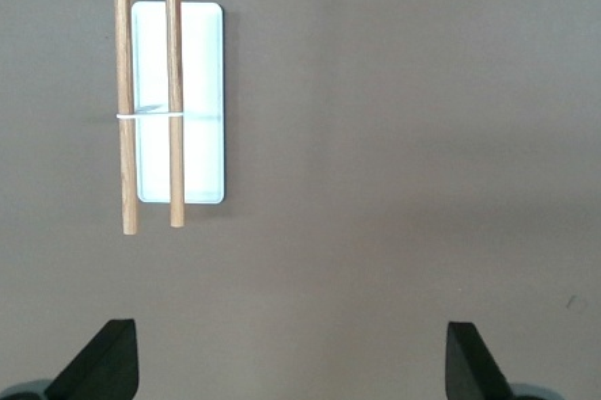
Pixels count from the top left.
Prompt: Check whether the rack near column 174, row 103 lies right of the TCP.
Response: No

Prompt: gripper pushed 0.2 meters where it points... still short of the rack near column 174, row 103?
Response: Yes

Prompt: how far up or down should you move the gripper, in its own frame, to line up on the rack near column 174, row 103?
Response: Up: 0.082 meters

